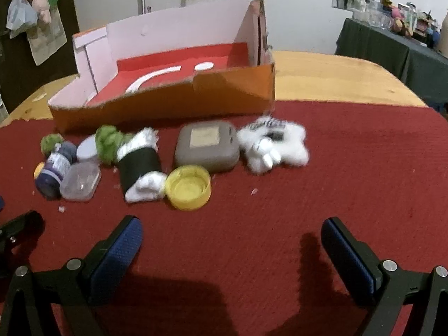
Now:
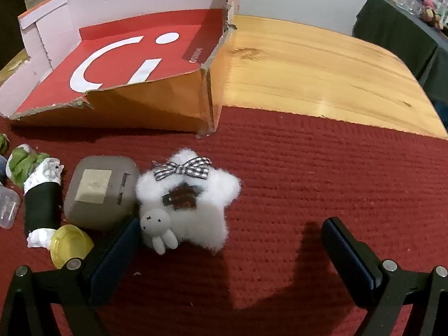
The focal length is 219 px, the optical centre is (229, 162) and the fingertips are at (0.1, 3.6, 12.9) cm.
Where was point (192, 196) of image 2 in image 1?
[279, 135]
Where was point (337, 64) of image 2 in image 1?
[335, 73]
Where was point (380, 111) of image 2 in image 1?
[375, 96]
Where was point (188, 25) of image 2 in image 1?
[217, 57]
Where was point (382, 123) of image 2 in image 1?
[377, 101]
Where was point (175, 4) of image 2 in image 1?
[205, 39]
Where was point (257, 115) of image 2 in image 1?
[296, 102]
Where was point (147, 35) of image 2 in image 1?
[184, 65]
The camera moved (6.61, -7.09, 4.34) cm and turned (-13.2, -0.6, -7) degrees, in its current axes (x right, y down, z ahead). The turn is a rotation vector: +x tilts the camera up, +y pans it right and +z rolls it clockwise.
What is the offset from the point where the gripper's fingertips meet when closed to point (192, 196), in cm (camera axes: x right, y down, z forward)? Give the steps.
Match in image 1: (279, 135)
Lens distortion: small
With the camera's turn undone = (279, 135) rotated by (13.2, 0.6, 7) degrees = (290, 88)
Disparity in y = 88 − 196 = -108 px
Pixels from centre = 88 − 162 = -74 px
Depth = (focal length × move down − pixels from centre × move ahead) / disparity = (219 × (-7.09) − (-74) × 4.34) / (-108) = (-1552.71 − (-321.16)) / (-108) = -1231.55 / (-108) = 11.4 cm
Right of the camera = (x − centre x) × depth / focal length = (192 − 229) × 11.4 / 219 = -1.9 cm
Down from the camera = (y − centre y) × depth / focal length = (196 − 162) × 11.4 / 219 = 1.8 cm
From the fingertips = (right, down, depth) − fingertips = (-1.9, 1.8, 11.4) − (0.1, 3.6, 12.9) = (-2.0, -1.8, -1.5) cm
Between the fingers? no
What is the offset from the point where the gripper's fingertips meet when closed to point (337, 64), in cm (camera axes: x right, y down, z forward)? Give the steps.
Match in image 1: (335, 73)
Lens distortion: significant, but it mostly cancels in the depth
With the camera's turn undone = (335, 73) rotated by (13.2, 0.6, 7) degrees = (366, 23)
Disparity in y = 23 − 64 = -41 px
Pixels from centre = 23 − 162 = -139 px
Depth = (focal length × move down − pixels from centre × move ahead) / disparity = (219 × (-7.09) − (-139) × 4.34) / (-41) = (-1552.71 − (-603.26)) / (-41) = -949.45 / (-41) = 23.2 cm
Right of the camera ≈ 13.7 cm
Down from the camera ≈ -12.4 cm
From the fingertips = (right, down, depth) − fingertips = (13.7, -12.4, 23.2) − (0.1, 3.6, 12.9) = (13.6, -16.0, 10.3) cm
Between the fingers? no
